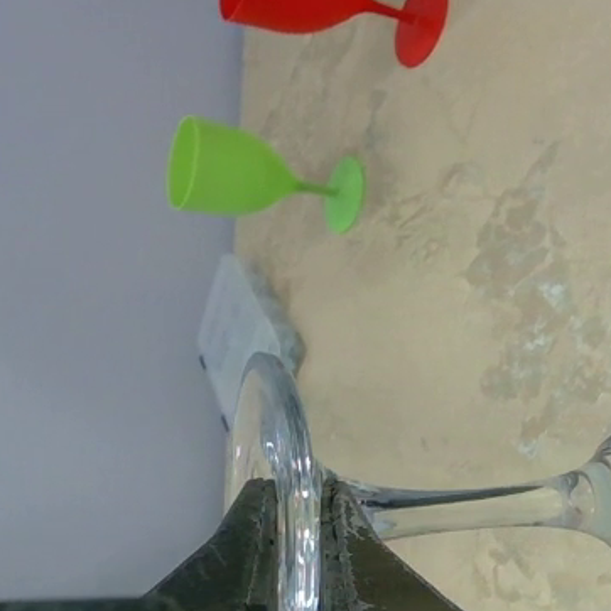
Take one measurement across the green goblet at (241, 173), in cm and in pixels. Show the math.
Actual size: about 18.2 cm
Edges: (169, 159), (361, 197)
Size in pixels = sqrt((361 - 169)^2 + (197 - 159)^2) = 196 px
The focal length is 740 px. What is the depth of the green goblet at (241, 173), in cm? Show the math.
Depth = focal length * actual size / size in pixels = 740 * 18.2 / 196 = 68.7 cm
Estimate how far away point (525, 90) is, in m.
0.500
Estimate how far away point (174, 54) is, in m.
0.976
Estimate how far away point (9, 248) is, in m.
0.869
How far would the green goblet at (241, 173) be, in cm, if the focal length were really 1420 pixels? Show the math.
Depth = focal length * actual size / size in pixels = 1420 * 18.2 / 196 = 131.9 cm
